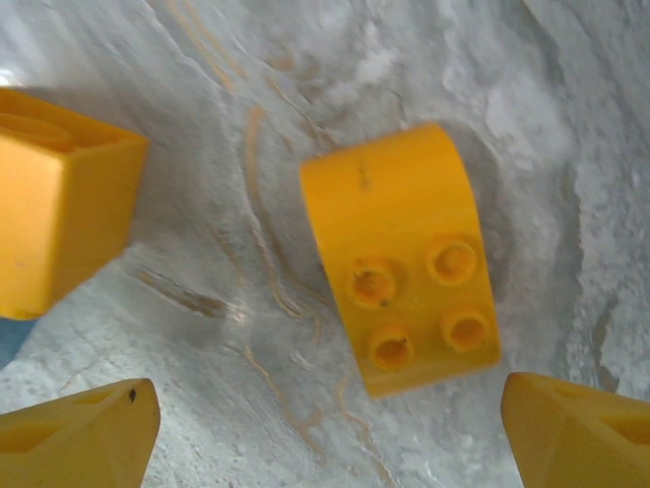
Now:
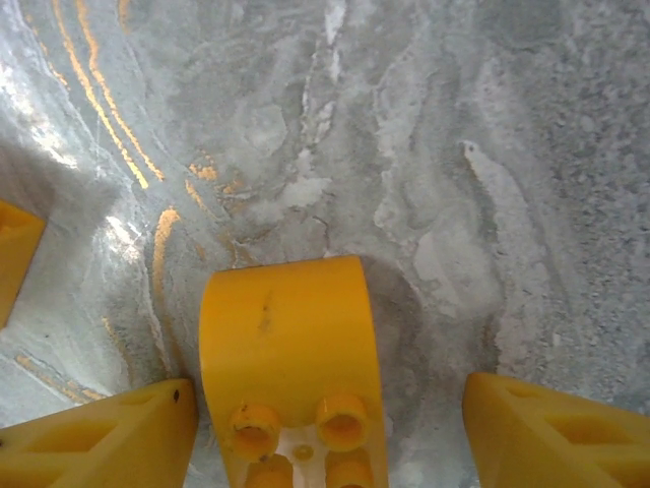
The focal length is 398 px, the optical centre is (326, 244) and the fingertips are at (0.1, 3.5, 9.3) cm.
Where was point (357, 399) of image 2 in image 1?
[461, 238]
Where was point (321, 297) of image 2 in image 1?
[410, 154]
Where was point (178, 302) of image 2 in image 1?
[272, 197]
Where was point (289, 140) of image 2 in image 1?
[355, 17]
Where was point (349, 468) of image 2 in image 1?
[463, 302]
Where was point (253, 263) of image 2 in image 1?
[336, 147]
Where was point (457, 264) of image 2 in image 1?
[528, 115]
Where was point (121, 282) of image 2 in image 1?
[220, 186]
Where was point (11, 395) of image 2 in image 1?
[139, 312]
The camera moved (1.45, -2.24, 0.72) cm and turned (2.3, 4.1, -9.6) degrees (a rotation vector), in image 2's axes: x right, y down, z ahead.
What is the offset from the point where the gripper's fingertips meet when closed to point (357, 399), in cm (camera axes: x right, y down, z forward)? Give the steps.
In image 1: (461, 238)
Lens distortion: small
Without the rotation = (461, 238) rotated by (-2.3, -4.1, 9.6) degrees = (428, 274)
Shift in y = 274 - 399 = -125 px
Pixels from centre = 274 - 244 = 30 px
Depth = (focal length · move down - pixels from centre · move ahead) / shift = (398 · (-2.24) - 30 · 0.72) / (-125) = (-891.52 - 21.6) / (-125) = -913.12 / (-125) = 7.3 cm
Right of the camera = (x - centre x) · depth / focal length = (357 - 326) · 7.3 / 398 = 0.6 cm
Down from the camera = (y - centre y) · depth / focal length = (399 - 244) · 7.3 / 398 = 2.8 cm
From the fingertips = (right, down, depth) - fingertips = (0.6, 2.8, 7.3) - (0.1, 3.5, 9.3) = (0.5, -0.7, -2.0) cm
Is that point where the fingertips would close? maybe
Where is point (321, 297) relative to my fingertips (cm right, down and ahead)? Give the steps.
In image 1: (410, 154)
Lens distortion: small
Without the rotation = (410, 154) rotated by (-2.3, -4.1, 9.6) degrees = (392, 184)
Shift in y = 184 - 297 = -113 px
Pixels from centre = 184 - 244 = -60 px
Depth = (focal length · move down - pixels from centre · move ahead) / shift = (398 · (-2.24) - (-60) · 0.72) / (-113) = (-891.52 - (-43.2)) / (-113) = -848.32 / (-113) = 7.5 cm
Right of the camera = (x - centre x) · depth / focal length = (321 - 326) · 7.5 / 398 = -0.1 cm
Down from the camera = (y - centre y) · depth / focal length = (297 - 244) · 7.5 / 398 = 1.0 cm
From the fingertips = (right, down, depth) - fingertips = (-0.1, 1.0, 7.5) - (0.1, 3.5, 9.3) = (-0.2, -2.5, -1.8) cm
Is that point where the fingertips would close? no
